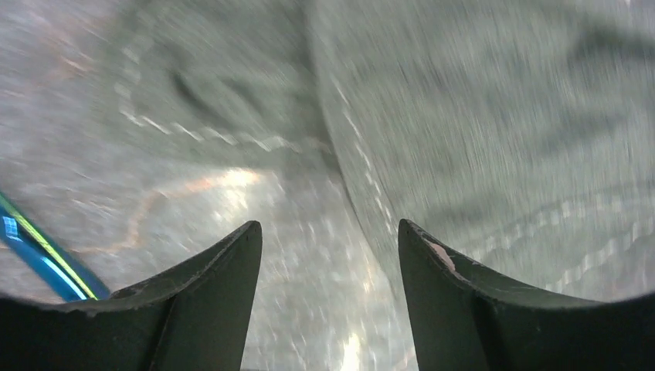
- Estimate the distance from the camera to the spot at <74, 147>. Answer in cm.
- 22.0 centimeters or so.
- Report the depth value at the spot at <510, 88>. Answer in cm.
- 23.1 centimeters from the camera.
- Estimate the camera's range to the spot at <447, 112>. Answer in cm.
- 23.2 centimeters from the camera.
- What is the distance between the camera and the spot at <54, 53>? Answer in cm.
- Roughly 20.5 centimeters.
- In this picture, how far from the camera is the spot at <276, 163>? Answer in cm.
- Depth: 23.2 centimeters.
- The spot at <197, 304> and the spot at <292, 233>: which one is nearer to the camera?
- Closer: the spot at <197, 304>
